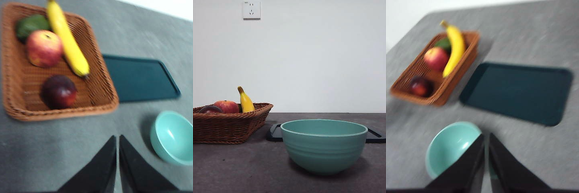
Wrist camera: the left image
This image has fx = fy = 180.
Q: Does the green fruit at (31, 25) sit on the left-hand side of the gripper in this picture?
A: Yes.
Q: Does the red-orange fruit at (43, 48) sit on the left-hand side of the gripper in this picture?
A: Yes.
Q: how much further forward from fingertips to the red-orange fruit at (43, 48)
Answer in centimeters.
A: Approximately 25.5 cm.
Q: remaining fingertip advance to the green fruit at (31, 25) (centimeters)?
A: Approximately 30.4 cm.
